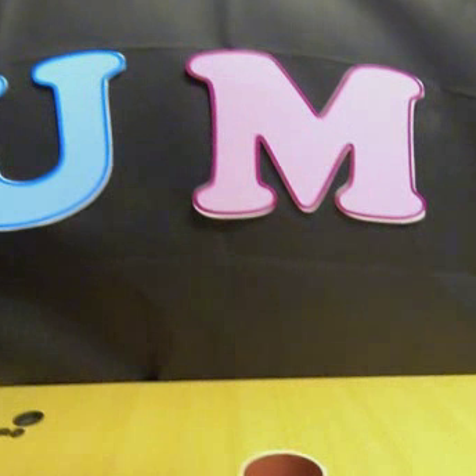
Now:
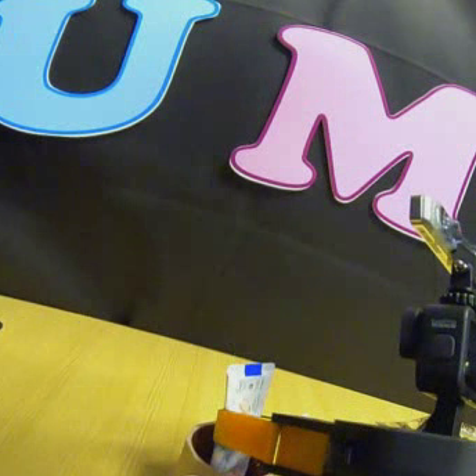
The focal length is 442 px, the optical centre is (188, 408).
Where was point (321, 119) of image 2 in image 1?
[260, 139]
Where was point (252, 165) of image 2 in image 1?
[215, 203]
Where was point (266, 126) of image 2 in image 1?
[214, 162]
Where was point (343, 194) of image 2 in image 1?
[306, 203]
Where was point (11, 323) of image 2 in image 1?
[51, 409]
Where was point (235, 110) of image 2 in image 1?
[180, 155]
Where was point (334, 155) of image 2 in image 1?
[284, 170]
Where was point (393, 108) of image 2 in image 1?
[318, 107]
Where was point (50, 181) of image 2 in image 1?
[38, 269]
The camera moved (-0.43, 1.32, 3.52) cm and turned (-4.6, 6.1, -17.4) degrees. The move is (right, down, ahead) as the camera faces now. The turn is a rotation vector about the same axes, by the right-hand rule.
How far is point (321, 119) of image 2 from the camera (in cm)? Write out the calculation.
Match in image 1: (260, 139)
Lens distortion: too large to triangulate
Depth by eye ≈ 43.2 cm
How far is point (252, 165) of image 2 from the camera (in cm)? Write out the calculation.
Match in image 1: (215, 203)
Lens distortion: too large to triangulate
Depth by eye ≈ 49.3 cm
